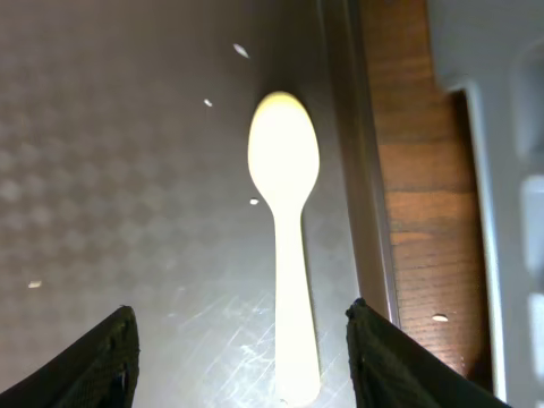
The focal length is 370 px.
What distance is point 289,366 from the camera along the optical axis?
0.20m

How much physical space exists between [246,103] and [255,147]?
2.4 cm

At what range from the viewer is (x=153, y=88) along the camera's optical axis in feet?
0.62

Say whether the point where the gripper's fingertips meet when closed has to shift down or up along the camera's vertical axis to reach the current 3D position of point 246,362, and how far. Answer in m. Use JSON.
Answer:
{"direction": "down", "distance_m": 0.053}

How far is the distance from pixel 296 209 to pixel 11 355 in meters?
0.20

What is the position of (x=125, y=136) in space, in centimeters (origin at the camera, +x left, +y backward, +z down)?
(8.0, -19.2, -3.7)

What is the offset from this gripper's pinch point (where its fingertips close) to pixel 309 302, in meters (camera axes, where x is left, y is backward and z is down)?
(-0.029, -0.101, 0.017)

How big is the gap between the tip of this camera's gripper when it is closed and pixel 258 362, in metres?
0.12

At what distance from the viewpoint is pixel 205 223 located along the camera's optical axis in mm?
195

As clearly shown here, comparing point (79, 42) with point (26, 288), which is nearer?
point (79, 42)

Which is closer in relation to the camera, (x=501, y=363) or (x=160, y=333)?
(x=501, y=363)

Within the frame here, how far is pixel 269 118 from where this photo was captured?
6.96 inches

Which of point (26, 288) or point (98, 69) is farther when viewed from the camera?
point (26, 288)

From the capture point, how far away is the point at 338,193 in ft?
0.61

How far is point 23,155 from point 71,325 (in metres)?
0.10

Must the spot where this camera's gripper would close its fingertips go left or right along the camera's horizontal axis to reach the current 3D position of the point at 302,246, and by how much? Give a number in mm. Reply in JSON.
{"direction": "right", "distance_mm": 24}

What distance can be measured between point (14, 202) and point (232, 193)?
0.13 meters

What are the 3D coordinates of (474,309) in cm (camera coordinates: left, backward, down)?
(-10.0, -19.2, 5.3)

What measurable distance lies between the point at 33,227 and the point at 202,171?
10.9cm

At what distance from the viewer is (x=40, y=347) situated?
213 mm

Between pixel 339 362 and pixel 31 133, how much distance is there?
8.37 inches

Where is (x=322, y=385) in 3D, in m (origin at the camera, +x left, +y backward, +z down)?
(-0.027, -0.202, 0.098)

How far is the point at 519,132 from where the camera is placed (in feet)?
0.56

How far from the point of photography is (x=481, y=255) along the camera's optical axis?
18.9 centimetres

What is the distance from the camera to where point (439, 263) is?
0.19m
